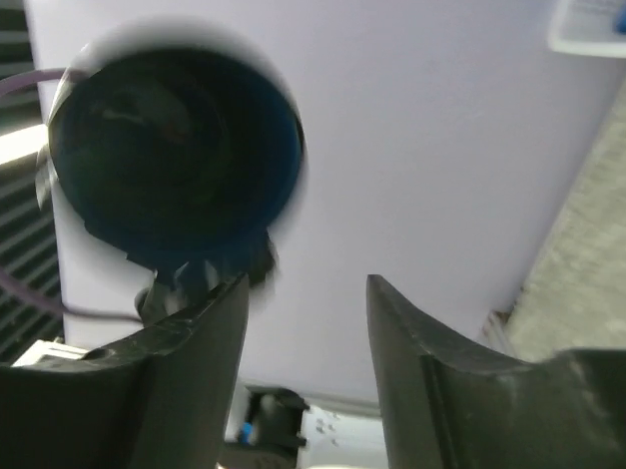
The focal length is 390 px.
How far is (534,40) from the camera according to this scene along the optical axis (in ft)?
1.77

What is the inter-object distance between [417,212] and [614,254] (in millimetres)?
285

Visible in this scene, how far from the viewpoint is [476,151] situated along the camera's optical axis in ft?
2.03

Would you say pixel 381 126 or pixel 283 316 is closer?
pixel 381 126

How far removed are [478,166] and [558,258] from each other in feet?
0.61

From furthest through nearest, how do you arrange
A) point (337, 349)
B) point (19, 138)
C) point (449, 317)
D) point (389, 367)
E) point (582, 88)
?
point (19, 138) → point (337, 349) → point (449, 317) → point (582, 88) → point (389, 367)

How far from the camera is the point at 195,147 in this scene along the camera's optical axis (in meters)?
0.17

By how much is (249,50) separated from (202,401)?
0.59 metres

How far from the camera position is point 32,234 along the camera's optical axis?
7.568 ft

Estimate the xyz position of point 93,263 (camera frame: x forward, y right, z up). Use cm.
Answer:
(79.4, -44.3, -5.9)

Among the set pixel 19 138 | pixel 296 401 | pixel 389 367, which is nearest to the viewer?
pixel 389 367

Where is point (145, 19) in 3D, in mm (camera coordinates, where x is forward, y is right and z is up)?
(580, -250, 320)

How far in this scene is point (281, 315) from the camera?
804 mm

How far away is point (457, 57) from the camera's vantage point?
56.1 cm

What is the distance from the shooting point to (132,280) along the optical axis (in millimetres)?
801

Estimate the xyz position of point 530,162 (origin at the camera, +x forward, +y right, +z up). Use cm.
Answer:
(61.6, 34.8, 11.6)

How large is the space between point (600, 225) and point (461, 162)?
0.21 metres

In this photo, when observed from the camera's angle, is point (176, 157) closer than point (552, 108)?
Yes

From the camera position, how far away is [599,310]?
48.6 centimetres

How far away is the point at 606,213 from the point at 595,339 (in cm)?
16.5

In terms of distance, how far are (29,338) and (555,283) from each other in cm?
270.8

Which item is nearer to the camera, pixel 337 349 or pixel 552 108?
pixel 552 108

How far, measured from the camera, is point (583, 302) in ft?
1.70
